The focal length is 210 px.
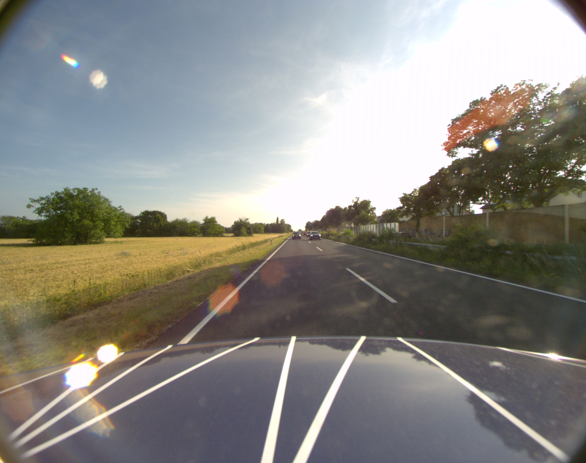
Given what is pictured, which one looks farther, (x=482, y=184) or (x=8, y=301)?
(x=482, y=184)

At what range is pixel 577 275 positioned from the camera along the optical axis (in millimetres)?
5008

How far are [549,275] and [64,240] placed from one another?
4923cm

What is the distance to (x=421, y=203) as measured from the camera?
33610mm

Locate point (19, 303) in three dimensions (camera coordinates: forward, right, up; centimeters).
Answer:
(578, -773, -197)

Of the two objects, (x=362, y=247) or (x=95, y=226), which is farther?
(x=95, y=226)

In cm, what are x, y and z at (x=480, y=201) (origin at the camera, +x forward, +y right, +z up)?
(2831, 2565, 450)

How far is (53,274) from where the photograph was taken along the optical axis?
10242 millimetres

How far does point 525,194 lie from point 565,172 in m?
4.05

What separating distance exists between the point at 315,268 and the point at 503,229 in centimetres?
2116

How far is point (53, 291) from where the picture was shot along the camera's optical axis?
23.5 feet

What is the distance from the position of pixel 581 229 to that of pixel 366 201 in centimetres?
6562

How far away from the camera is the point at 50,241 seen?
3140 cm

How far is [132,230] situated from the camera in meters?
79.1

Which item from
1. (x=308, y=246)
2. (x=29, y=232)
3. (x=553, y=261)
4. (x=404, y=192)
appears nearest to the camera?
(x=553, y=261)

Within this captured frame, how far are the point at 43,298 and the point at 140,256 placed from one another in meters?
13.2

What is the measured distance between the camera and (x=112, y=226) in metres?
36.2

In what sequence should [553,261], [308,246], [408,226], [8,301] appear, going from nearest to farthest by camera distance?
1. [553,261]
2. [8,301]
3. [308,246]
4. [408,226]

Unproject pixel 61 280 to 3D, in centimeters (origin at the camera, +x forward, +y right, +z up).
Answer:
(884, -998, -201)

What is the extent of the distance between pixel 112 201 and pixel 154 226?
44816 mm

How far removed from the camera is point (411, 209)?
3851cm

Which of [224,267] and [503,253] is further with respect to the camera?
[224,267]

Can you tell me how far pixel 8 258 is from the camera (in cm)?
1683
